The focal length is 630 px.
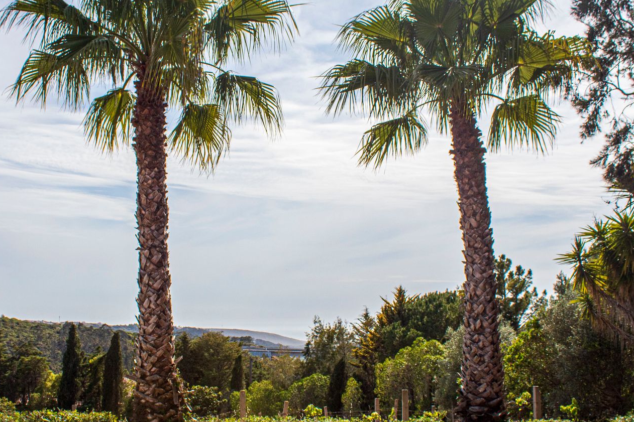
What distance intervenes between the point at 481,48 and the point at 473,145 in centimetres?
148

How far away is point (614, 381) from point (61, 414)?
15.1 meters

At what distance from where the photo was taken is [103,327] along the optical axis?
2776 inches

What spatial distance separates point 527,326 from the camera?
2042cm

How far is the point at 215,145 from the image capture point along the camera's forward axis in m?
10.8

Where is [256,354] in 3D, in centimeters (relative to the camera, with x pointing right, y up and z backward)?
(-764, -1794, -7751)

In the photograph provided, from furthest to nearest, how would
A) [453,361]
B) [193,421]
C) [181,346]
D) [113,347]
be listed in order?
1. [181,346]
2. [113,347]
3. [453,361]
4. [193,421]

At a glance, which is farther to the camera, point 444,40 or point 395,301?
point 395,301

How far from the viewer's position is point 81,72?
8.88m

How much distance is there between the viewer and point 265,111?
1046 centimetres

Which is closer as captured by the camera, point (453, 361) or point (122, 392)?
point (453, 361)

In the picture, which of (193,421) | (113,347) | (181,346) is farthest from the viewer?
(181,346)

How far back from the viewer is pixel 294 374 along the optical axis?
40.2m

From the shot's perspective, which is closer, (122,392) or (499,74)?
(499,74)

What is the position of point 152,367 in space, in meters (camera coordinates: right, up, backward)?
(-2.34, -2.22, -8.67)

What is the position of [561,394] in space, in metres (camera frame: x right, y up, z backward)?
(7.01, -5.30, -18.49)

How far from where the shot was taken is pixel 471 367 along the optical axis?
350 inches

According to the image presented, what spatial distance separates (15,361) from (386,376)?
28.1m

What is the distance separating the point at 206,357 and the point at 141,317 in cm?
3102

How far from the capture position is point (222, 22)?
9511 millimetres

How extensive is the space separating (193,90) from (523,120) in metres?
5.27

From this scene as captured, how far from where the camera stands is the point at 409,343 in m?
38.8

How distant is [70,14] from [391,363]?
977 inches
